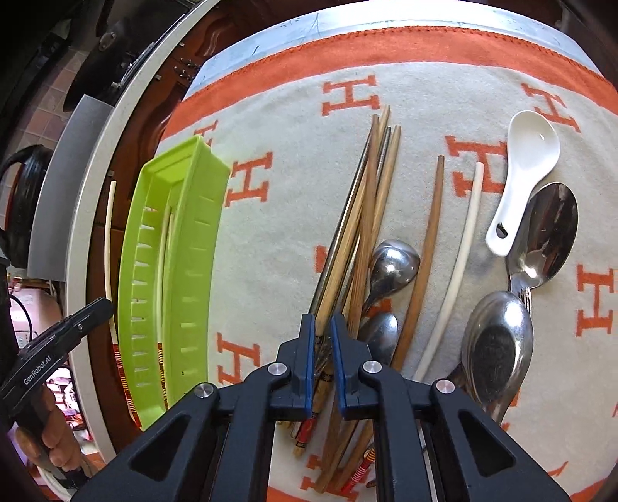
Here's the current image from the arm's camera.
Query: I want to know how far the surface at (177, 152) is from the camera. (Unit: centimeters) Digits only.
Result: 17.2
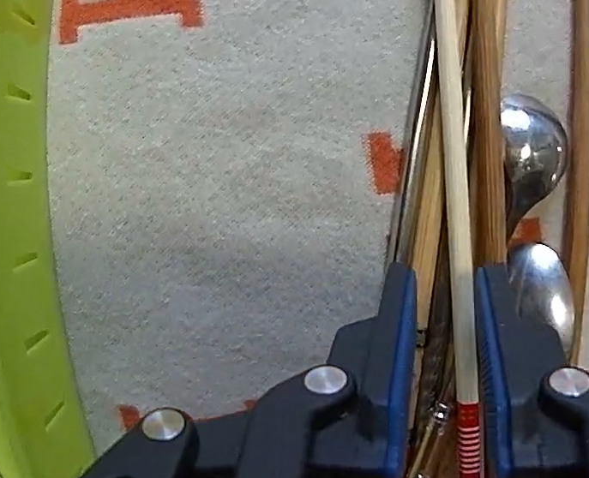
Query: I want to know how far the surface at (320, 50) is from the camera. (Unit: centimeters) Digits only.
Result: 13.9
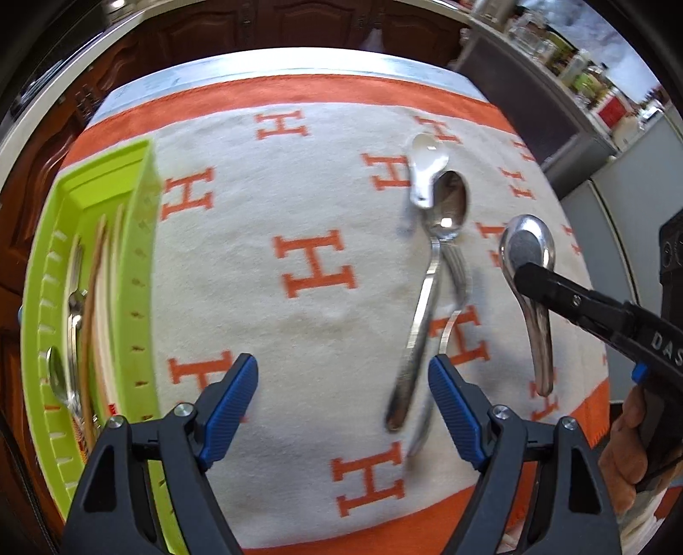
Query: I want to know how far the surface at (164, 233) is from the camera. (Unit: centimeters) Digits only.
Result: 16.4
